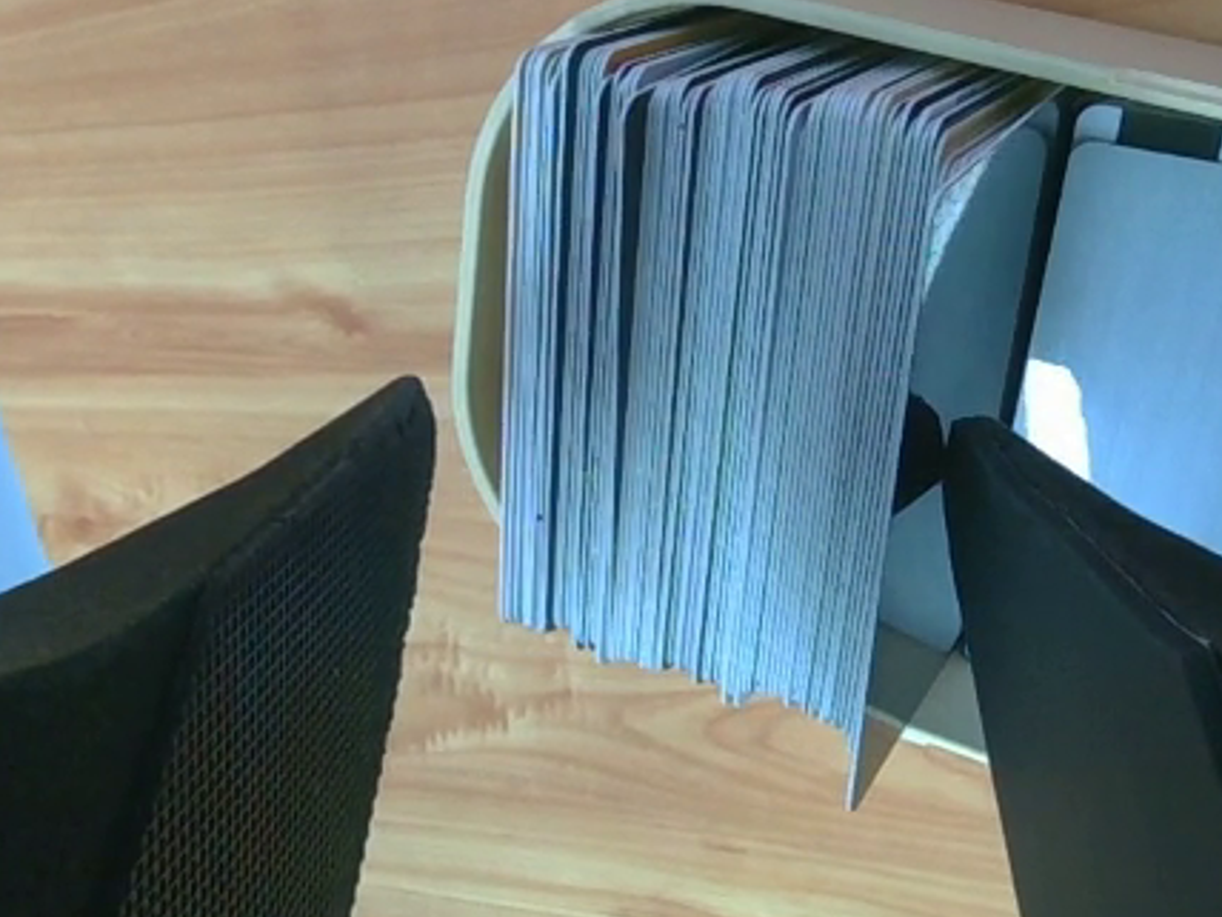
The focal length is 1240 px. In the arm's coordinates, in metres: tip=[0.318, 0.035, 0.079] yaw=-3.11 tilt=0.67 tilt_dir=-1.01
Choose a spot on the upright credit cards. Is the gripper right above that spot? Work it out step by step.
Upright credit cards: at (718, 349)
Going straight down, the gripper lands at: (686, 428)
Error right in the picture ≈ 0.006 m
Error up in the picture ≈ 0.015 m
Picture right, in the arm's axes = (cos(yaw), sin(yaw)) = (cos(-3.11), sin(-3.11)) = (-1.000, -0.032)
Picture up, in the arm's axes = (-sin(yaw), cos(yaw)) = (0.032, -1.000)
Move = error right · picture right + error up · picture up = 0.006 · (-1.000, -0.032) + 0.015 · (0.032, -1.000) = (-0.006, -0.015) m
Target = tip + move = (0.318, 0.035) + (-0.006, -0.015) = (0.312, 0.020) m
Distance to move = √((-0.006)² + (-0.015)²) = 0.016 m
Lined up (within 0.02 m)? 0.016 < 0.02, so yes
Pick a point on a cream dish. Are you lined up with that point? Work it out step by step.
Cream dish: at (1174, 78)
Going straight down, the gripper lands at: (686, 428)
Error right in the picture ≈ 0.049 m
Error up in the picture ≈ 0.043 m
Picture right, in the arm's axes = (cos(yaw), sin(yaw)) = (cos(-3.11), sin(-3.11)) = (-1.000, -0.032)
Picture up, in the arm's axes = (-sin(yaw), cos(yaw)) = (0.032, -1.000)
Move = error right · picture right + error up · picture up = 0.049 · (-1.000, -0.032) + 0.043 · (0.032, -1.000) = (-0.048, -0.045) m
Target = tip + move = (0.318, 0.035) + (-0.048, -0.045) = (0.270, -0.010) m
Distance to move = √((-0.048)² + (-0.045)²) = 0.066 m
Lined up (within 0.02 m)? 0.066 ≥ 0.02, so no
